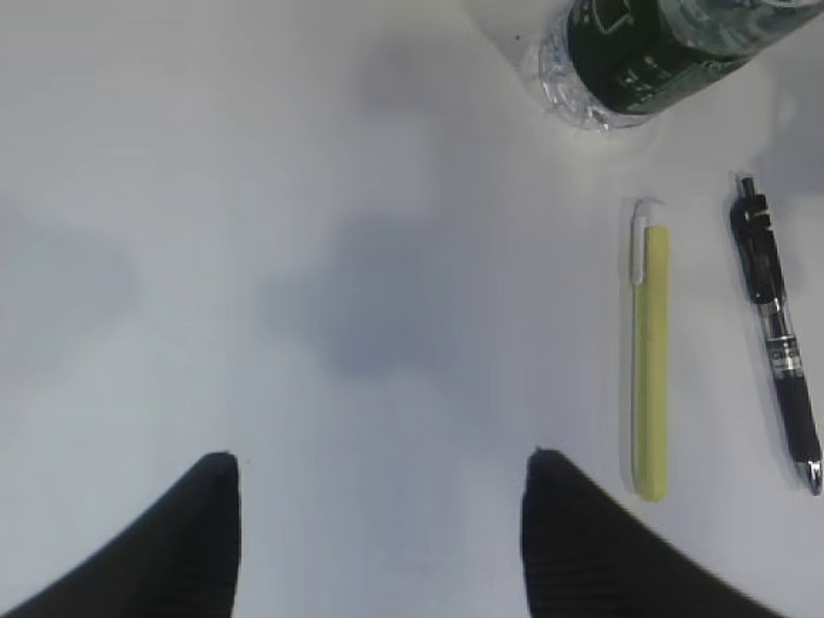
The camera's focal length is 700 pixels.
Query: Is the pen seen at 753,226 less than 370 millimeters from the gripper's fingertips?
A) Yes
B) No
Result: A) Yes
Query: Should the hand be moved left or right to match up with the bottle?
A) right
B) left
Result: A) right
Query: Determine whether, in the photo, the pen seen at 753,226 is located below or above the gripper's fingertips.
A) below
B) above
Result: B) above
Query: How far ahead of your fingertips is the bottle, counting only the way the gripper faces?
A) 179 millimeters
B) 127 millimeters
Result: A) 179 millimeters
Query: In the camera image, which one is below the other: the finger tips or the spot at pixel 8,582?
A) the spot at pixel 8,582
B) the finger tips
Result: A) the spot at pixel 8,582
